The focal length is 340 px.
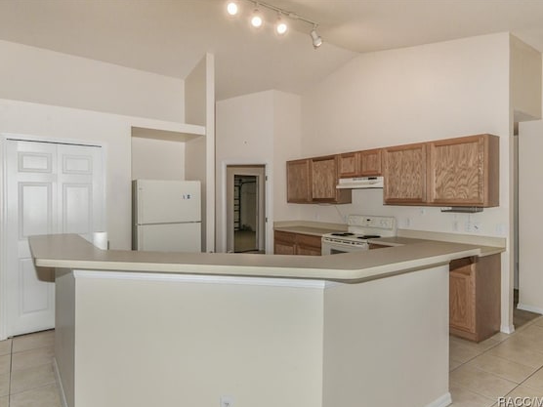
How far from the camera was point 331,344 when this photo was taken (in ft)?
5.30

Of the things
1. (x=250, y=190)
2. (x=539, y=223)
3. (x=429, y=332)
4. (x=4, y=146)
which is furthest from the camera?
(x=250, y=190)

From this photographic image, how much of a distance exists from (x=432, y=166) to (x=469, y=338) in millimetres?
1752

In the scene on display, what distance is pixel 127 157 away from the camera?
3814 mm

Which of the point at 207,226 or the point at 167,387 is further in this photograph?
the point at 207,226

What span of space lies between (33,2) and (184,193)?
2271 mm

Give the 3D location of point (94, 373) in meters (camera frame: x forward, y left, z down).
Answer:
(1.73, 0.94, 0.90)

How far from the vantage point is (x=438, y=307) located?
219 centimetres

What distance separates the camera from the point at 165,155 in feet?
15.3

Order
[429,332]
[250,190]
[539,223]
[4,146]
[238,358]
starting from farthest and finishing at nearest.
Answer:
[250,190]
[539,223]
[4,146]
[429,332]
[238,358]

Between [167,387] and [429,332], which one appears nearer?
[167,387]

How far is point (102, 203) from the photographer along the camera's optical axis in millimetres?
3670

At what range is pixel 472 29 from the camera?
348 cm

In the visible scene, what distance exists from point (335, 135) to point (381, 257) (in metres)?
3.56

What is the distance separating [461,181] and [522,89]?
1247mm

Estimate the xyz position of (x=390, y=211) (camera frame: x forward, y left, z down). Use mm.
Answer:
(4463, -1549, 105)

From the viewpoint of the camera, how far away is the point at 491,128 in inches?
139

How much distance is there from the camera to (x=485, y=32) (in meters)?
3.51

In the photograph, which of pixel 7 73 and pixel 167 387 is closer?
pixel 167 387

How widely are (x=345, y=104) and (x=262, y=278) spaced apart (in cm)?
396

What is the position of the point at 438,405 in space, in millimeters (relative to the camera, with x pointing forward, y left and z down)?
(2199, -1076, 1304)

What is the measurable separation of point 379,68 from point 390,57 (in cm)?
19

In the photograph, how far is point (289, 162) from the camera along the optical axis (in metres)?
5.46
